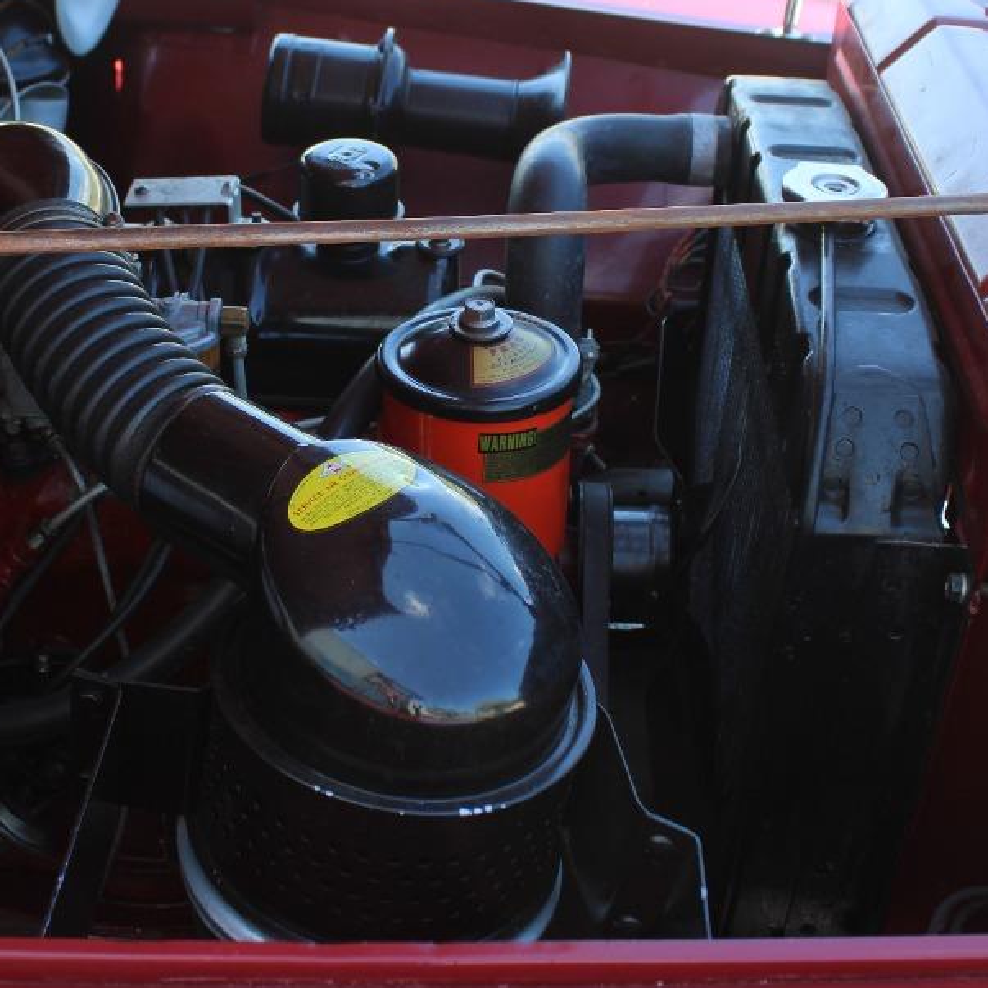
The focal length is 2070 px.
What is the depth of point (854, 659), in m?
1.135
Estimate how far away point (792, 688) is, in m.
1.153
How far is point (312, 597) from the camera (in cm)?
95.3
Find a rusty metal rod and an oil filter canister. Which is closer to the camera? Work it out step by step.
Rusty metal rod: pixel (292, 231), depth ~ 94.8 cm
Oil filter canister: pixel (487, 405), depth ~ 117.3 cm
Depths: 94.8 < 117.3
Closer to the camera: rusty metal rod
